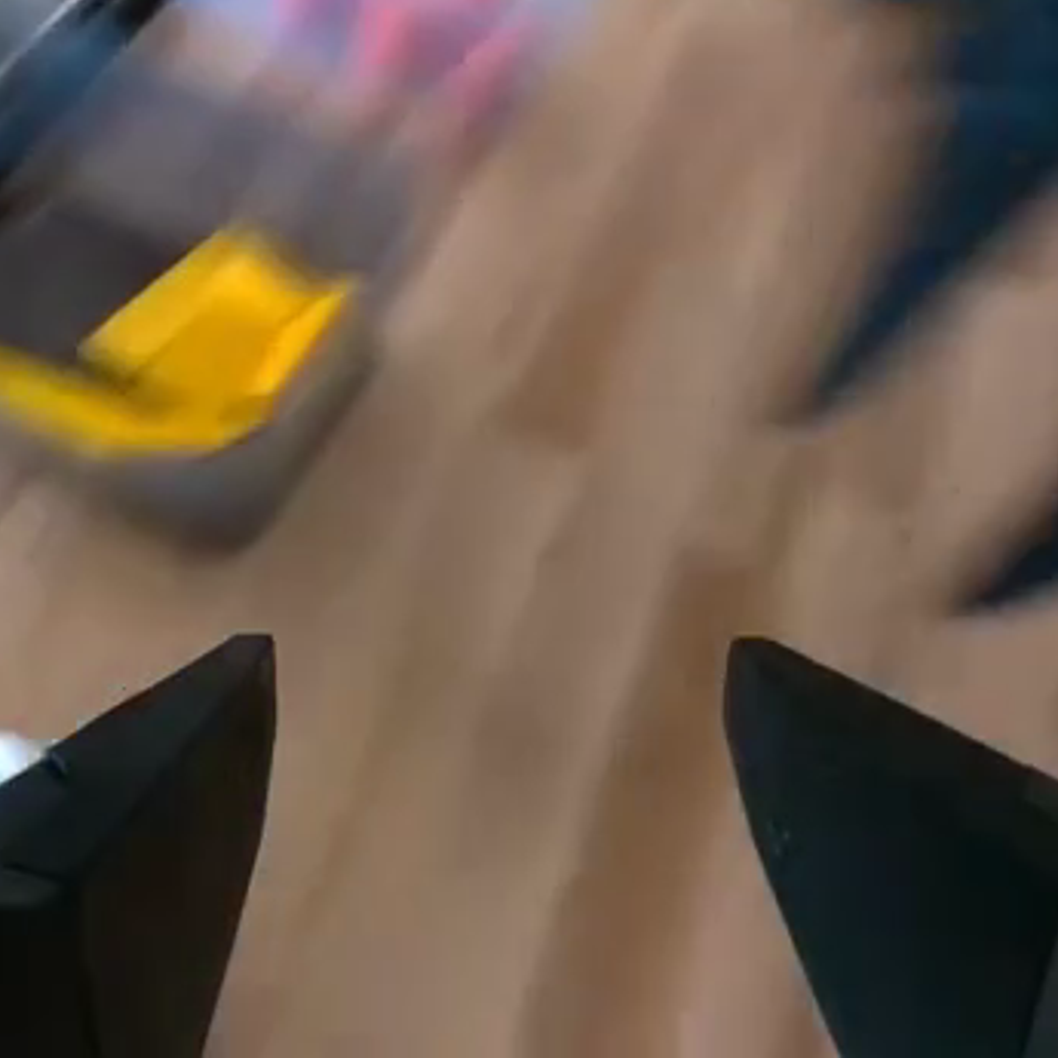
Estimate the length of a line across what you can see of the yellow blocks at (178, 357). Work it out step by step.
True span: about 12.5 cm
Opposite edges: (22, 425), (349, 284)
Span in pixels = sqrt((349 - 22)^2 + (425 - 284)^2) = 356 px
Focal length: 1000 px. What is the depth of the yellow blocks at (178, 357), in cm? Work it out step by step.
Distance = focal length * true span / span in pixels = 1000 * 12.5 / 356 = 35.1 cm
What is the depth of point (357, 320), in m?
0.362
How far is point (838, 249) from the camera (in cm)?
43.2
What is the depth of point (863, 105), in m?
0.481
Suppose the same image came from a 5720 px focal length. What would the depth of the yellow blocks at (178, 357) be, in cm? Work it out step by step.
Distance = focal length * true span / span in pixels = 5720 * 12.5 / 356 = 200.8 cm
